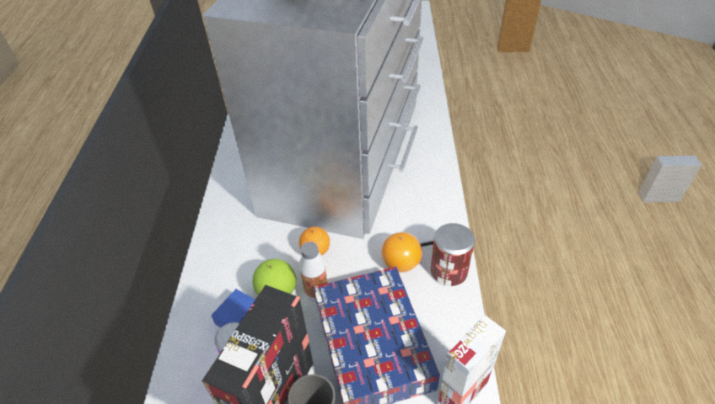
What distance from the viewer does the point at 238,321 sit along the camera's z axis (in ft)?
3.099

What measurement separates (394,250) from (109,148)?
2.312 feet

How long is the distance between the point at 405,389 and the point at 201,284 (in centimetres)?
45.5

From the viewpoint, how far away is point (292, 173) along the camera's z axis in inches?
40.21

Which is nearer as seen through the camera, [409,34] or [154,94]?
[409,34]

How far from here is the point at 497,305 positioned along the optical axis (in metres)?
2.038

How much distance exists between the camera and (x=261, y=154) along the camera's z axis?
100.6 centimetres

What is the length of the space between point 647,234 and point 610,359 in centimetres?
66.4

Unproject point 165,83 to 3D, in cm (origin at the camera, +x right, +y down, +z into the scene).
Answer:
(-56.1, -34.7, 154.3)

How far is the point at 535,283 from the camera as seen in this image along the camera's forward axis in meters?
2.103

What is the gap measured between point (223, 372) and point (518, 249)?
69.07 inches

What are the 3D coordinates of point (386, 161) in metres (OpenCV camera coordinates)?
(0.063, -0.088, 1.134)

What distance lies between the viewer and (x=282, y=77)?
85.7 centimetres

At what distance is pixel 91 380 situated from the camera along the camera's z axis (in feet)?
3.667

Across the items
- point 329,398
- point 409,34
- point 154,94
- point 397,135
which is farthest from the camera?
point 154,94

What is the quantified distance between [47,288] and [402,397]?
2.213 feet

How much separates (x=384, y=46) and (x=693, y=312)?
69.56 inches

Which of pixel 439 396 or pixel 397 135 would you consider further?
pixel 397 135

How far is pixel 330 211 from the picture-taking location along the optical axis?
3.513 feet

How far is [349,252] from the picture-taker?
1.085 meters

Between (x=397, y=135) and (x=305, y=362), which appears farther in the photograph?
(x=397, y=135)

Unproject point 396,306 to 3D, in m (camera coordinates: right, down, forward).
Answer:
(0.068, 0.183, 0.920)

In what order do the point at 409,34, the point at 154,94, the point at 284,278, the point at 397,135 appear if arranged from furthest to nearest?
the point at 154,94 → the point at 397,135 → the point at 409,34 → the point at 284,278
